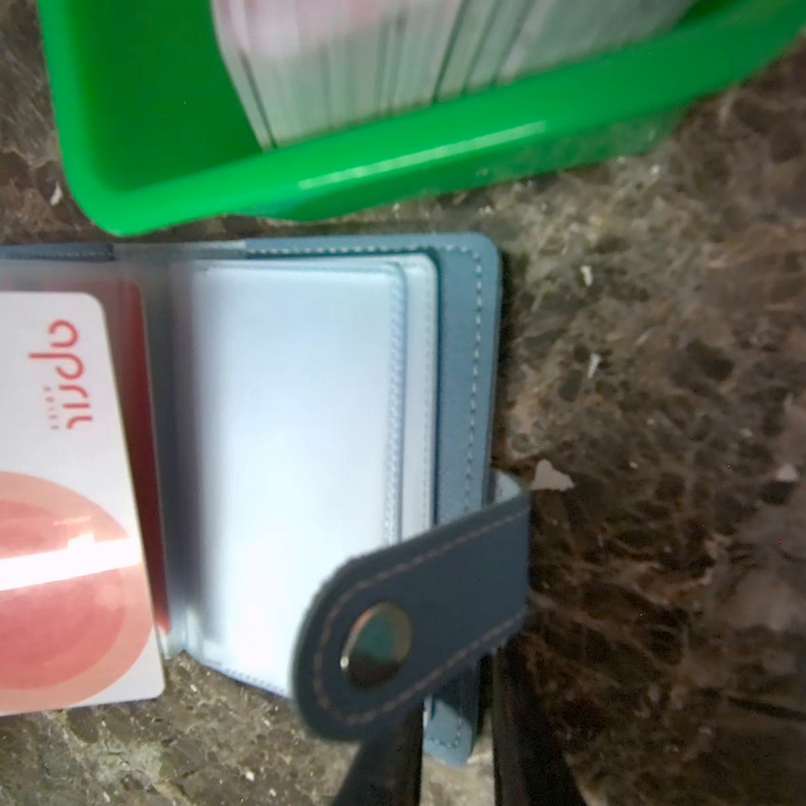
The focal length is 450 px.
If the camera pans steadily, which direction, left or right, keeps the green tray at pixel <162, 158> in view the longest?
left

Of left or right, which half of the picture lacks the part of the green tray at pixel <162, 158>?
right

